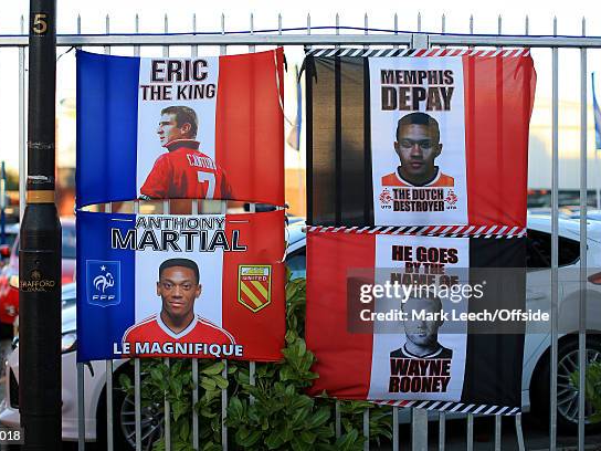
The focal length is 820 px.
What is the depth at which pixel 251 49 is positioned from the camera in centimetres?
494

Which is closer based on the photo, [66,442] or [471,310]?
[471,310]

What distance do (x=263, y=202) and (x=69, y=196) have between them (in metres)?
8.76

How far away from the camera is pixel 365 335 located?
4969 millimetres

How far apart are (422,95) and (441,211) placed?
0.70m

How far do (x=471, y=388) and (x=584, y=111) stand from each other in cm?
182

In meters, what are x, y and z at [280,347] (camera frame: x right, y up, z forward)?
(-0.12, -0.73, 4.91)

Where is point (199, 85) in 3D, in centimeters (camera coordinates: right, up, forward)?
(-61, 84, 490)

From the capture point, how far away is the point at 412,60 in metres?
4.91

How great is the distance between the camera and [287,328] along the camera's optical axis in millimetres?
5007

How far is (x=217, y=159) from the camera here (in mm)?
4863

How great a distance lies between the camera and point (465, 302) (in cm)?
496

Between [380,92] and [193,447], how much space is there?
2.41 meters

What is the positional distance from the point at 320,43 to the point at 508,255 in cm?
170

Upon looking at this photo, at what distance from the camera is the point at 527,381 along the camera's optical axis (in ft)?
21.9

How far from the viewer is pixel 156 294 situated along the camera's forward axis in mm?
4935

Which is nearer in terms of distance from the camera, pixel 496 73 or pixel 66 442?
pixel 496 73

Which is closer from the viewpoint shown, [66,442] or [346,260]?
[346,260]

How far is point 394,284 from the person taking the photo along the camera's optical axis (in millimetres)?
4929

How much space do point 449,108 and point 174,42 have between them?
1.70 meters

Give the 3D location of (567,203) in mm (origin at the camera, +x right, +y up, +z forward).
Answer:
(5354, 432, 16472)
